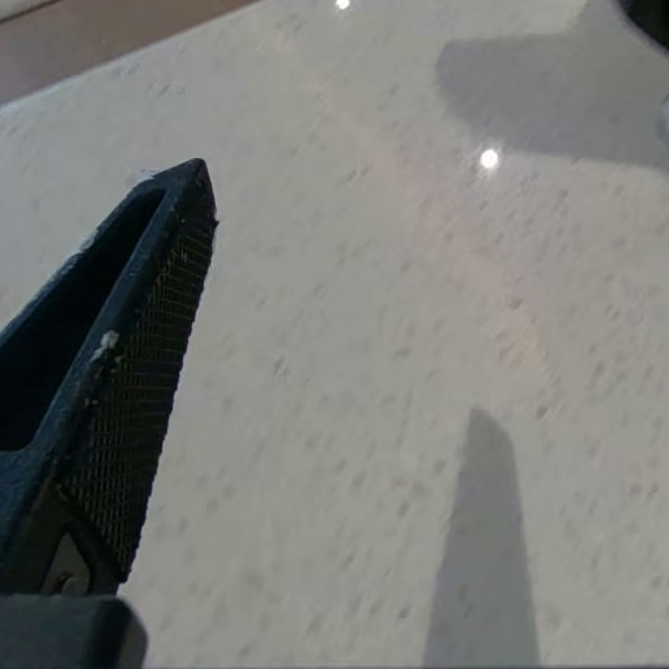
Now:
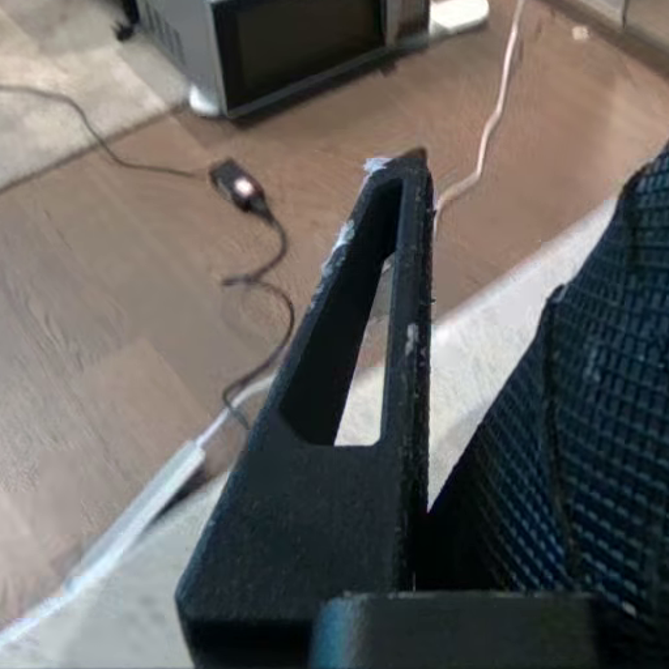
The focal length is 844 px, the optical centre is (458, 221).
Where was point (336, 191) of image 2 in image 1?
hidden
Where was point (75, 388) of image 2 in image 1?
hidden
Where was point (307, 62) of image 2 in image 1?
out of view
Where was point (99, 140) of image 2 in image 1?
out of view
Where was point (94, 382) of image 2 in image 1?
hidden
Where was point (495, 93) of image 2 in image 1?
out of view
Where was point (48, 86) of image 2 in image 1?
out of view
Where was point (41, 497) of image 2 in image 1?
hidden
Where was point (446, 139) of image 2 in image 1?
out of view
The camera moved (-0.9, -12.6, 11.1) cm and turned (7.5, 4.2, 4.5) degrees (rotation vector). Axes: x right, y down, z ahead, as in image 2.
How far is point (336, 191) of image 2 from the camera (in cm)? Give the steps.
In image 1: hidden, so can't triangulate
Estimated depth ≈ 137.1 cm
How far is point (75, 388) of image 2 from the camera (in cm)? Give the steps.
In image 1: hidden, so can't triangulate
Estimated depth ≈ 111.1 cm
